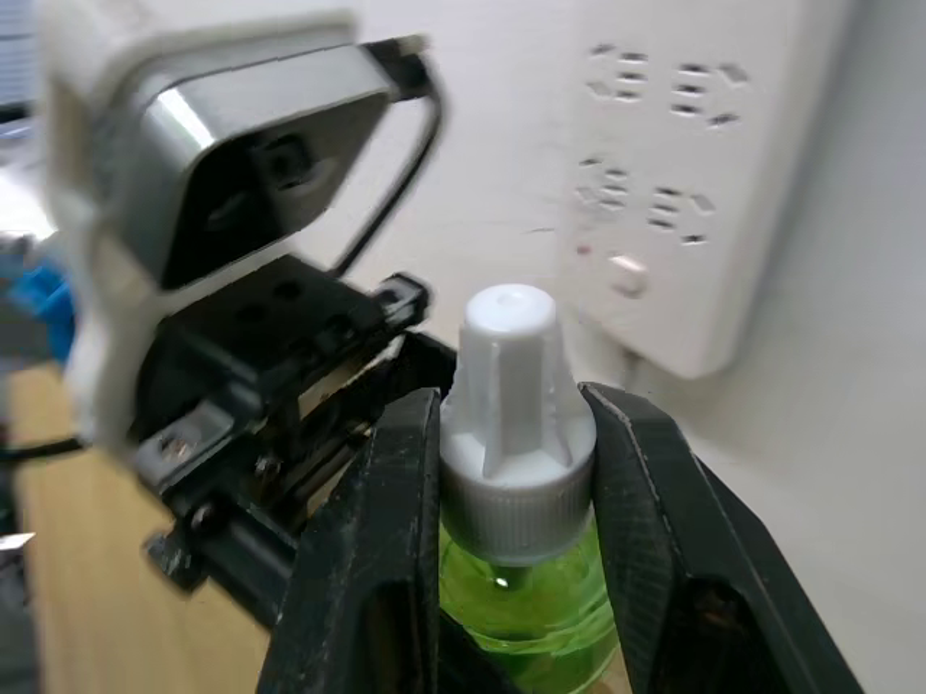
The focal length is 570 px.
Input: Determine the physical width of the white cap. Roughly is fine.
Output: 1 in
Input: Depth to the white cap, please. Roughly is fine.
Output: 3 in
